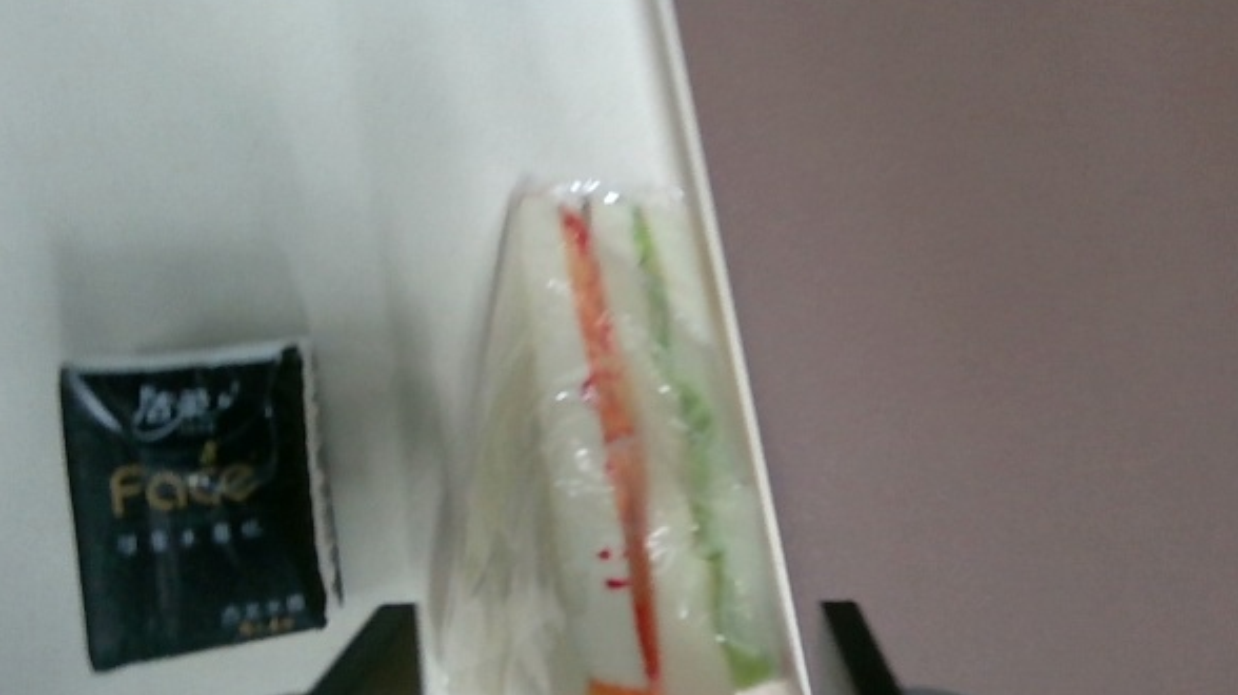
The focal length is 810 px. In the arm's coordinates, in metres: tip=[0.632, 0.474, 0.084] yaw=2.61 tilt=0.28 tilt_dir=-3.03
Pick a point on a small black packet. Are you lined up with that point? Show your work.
Small black packet: pixel (194, 500)
Spot straight below the gripper: (598, 567)
Error right in the image: about -0.095 m
Error up in the image: about 0.020 m
Image right, in the arm's axes = (cos(yaw), sin(yaw)) = (cos(2.61), sin(2.61)) = (-0.862, 0.507)
Image up, in the arm's axes = (-sin(yaw), cos(yaw)) = (-0.507, -0.862)
Move = error right * image right + error up * image up = -0.095 * (-0.862, 0.507) + 0.020 * (-0.507, -0.862) = (0.072, -0.065) m
New position = tip + move = (0.632, 0.474) + (0.072, -0.065) = (0.704, 0.409) m
Distance to move = sqrt(0.072^2 + (-0.065)^2) = 0.097 m
Lined up (within 0.02 m)? 0.097 >= 0.02, so no
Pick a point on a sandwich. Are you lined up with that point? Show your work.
Sandwich: pixel (615, 510)
Spot straight below the gripper: (598, 567)
Error right in the image: about 0.005 m
Error up in the image: about 0.012 m
Image right, in the arm's axes = (cos(yaw), sin(yaw)) = (cos(2.61), sin(2.61)) = (-0.862, 0.507)
Image up, in the arm's axes = (-sin(yaw), cos(yaw)) = (-0.507, -0.862)
Move = error right * image right + error up * image up = 0.005 * (-0.862, 0.507) + 0.012 * (-0.507, -0.862) = (-0.010, -0.008) m
New position = tip + move = (0.632, 0.474) + (-0.010, -0.008) = (0.622, 0.466) m
Distance to move = sqrt((-0.010)^2 + (-0.008)^2) = 0.013 m
Lined up (within 0.02 m)? 0.013 < 0.02, so yes
